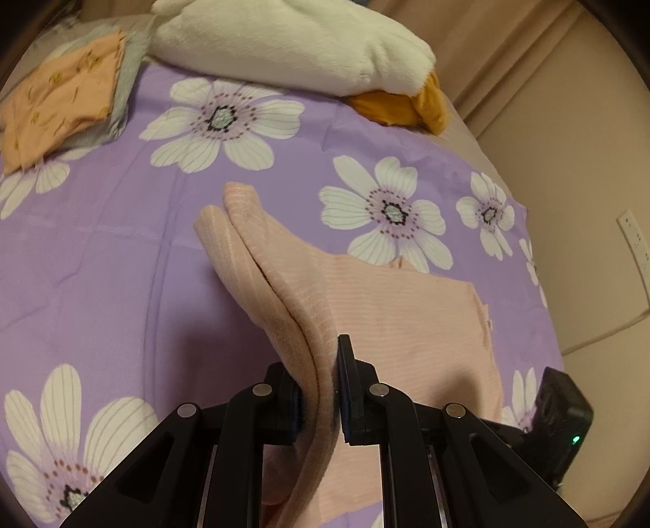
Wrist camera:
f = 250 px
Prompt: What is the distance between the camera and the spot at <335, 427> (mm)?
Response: approximately 84 mm

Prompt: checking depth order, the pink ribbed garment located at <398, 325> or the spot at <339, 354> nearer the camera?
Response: the spot at <339, 354>

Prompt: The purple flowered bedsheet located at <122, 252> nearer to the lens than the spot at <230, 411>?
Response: no

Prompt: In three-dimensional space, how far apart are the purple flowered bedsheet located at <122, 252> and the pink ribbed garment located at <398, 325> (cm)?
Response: approximately 28.7 cm

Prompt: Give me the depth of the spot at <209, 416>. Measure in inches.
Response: approximately 2.6 in

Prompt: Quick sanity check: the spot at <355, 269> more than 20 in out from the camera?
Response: no

